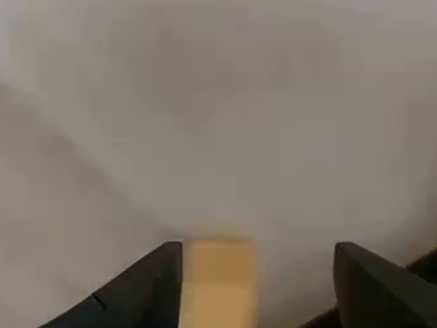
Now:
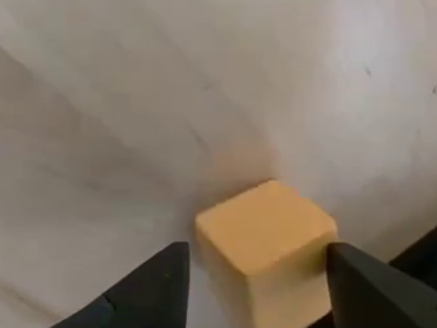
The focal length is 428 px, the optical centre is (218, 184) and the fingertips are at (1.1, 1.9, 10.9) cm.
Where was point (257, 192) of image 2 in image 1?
[225, 246]
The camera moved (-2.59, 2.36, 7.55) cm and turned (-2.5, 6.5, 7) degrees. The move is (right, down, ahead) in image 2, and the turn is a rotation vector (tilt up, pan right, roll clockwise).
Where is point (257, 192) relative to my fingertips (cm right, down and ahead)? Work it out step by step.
Match in image 1: (225, 246)
Lens distortion: small
Corrected for the turn = (225, 246) rotated by (2.5, -6.5, -7) degrees = (183, 229)
Parallax in x = 183 − 257 = -74 px
Pixels from centre = 183 − 218 = -35 px
Depth = (focal length × move right − pixels from centre × move ahead) / parallax = (428 × (-2.59) − (-35) × 7.55) / (-74) = (-1108.52 − (-264.25)) / (-74) = -844.27 / (-74) = 11.4 cm
Right of the camera = (x − centre x) × depth / focal length = (257 − 218) × 11.4 / 428 = 1.0 cm
Down from the camera = (y − centre y) × depth / focal length = (192 − 184) × 11.4 / 428 = 0.2 cm
From the fingertips = (right, down, depth) − fingertips = (1.0, 0.2, 11.4) − (1.1, 1.9, 10.9) = (-0.1, -1.7, 0.5) cm
Would closing now pinch that exact spot? maybe
